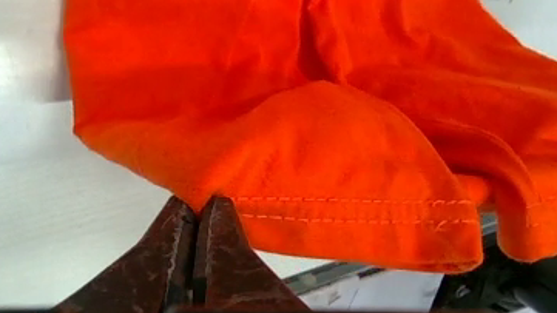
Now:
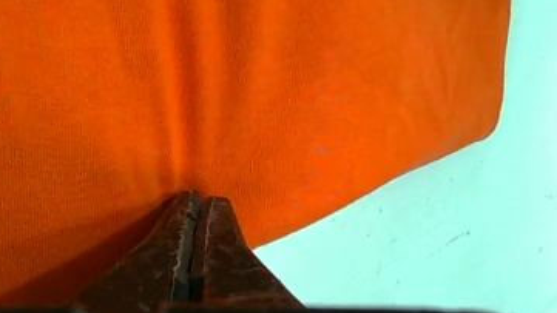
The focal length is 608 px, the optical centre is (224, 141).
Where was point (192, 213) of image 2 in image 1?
on the gripper
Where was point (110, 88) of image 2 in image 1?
out of view
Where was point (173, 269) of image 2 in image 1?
on the gripper
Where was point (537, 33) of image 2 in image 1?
out of view
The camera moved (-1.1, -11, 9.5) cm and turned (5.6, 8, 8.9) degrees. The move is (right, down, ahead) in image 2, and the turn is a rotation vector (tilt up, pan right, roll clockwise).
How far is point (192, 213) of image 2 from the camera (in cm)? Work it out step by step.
Same point in image 1: it moves with the camera, so can't triangulate
Estimated depth ≈ 13.0 cm
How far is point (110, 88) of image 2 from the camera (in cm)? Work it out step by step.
Same point in image 1: out of view, so can't triangulate
Estimated depth ≈ 12.5 cm
